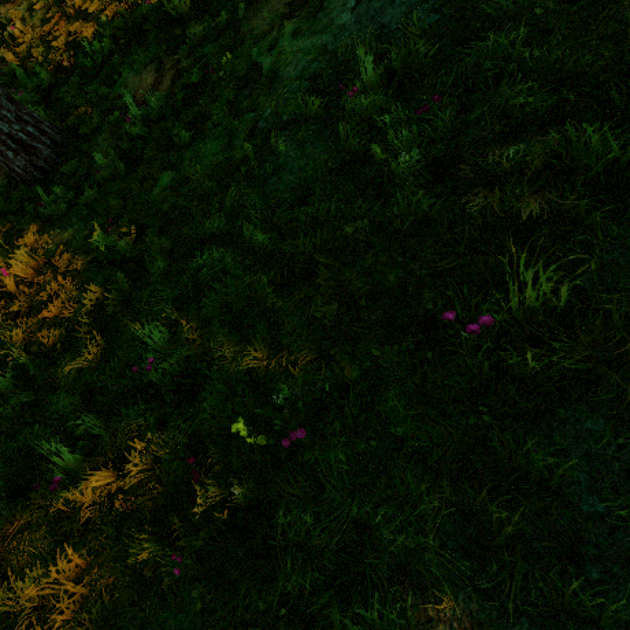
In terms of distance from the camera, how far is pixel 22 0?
8.05 meters

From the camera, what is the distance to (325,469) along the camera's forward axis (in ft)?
7.72

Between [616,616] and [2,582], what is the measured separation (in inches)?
133

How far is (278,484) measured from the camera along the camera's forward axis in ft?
7.94

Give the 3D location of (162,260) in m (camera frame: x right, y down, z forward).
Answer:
(-1.23, -0.44, 3.50)

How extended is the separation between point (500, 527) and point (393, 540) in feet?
1.58

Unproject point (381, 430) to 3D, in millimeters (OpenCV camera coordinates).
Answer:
(330, 578, 2222)

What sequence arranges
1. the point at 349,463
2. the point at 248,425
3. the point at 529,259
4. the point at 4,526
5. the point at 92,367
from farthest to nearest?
the point at 92,367, the point at 4,526, the point at 248,425, the point at 349,463, the point at 529,259

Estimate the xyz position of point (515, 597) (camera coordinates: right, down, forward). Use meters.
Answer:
(0.81, 1.15, 1.84)

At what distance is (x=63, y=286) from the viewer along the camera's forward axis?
4084 mm

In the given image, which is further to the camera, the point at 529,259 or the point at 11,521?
the point at 11,521

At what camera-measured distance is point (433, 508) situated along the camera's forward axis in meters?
2.05

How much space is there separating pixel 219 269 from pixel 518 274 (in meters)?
2.04

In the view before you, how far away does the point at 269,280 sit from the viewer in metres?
2.83

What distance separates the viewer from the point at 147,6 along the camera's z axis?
596cm

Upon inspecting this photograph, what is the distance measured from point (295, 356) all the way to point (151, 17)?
6075 millimetres

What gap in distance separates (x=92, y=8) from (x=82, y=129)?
3269 mm

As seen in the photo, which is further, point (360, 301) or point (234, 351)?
point (234, 351)

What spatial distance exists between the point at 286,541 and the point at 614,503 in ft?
4.91

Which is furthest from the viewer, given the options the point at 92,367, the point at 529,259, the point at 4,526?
the point at 92,367

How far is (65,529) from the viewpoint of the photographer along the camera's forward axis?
2.76m

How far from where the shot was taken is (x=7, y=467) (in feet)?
10.5

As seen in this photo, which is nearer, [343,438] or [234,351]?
[343,438]
